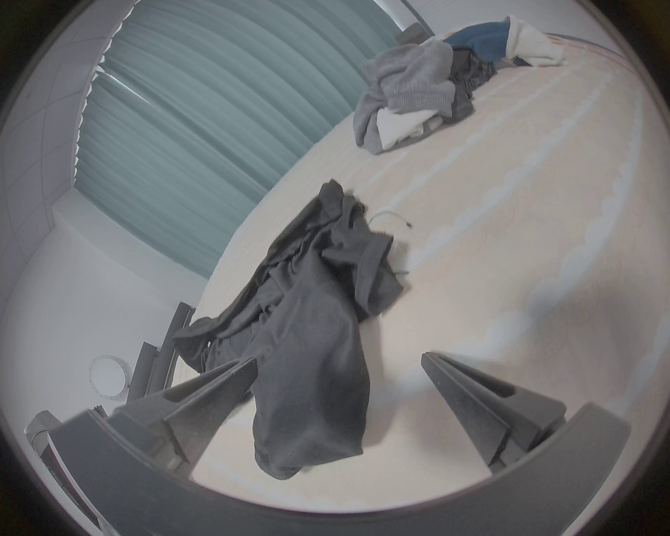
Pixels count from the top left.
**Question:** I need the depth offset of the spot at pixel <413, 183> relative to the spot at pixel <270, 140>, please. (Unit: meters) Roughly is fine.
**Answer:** Approx. -1.01 m

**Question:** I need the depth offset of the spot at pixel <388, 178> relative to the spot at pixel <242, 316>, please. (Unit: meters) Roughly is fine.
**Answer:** Approx. -0.08 m

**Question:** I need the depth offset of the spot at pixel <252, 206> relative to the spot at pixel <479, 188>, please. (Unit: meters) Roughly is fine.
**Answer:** Approx. 1.48 m

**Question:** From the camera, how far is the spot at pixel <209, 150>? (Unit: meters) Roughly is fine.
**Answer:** Approx. 1.15 m

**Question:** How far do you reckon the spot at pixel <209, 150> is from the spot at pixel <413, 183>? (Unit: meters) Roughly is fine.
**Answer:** Approx. 1.74 m

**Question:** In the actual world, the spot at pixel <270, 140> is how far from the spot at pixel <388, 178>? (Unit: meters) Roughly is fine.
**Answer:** Approx. 1.43 m

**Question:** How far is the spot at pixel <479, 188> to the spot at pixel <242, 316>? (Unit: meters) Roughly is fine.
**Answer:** Approx. 0.36 m

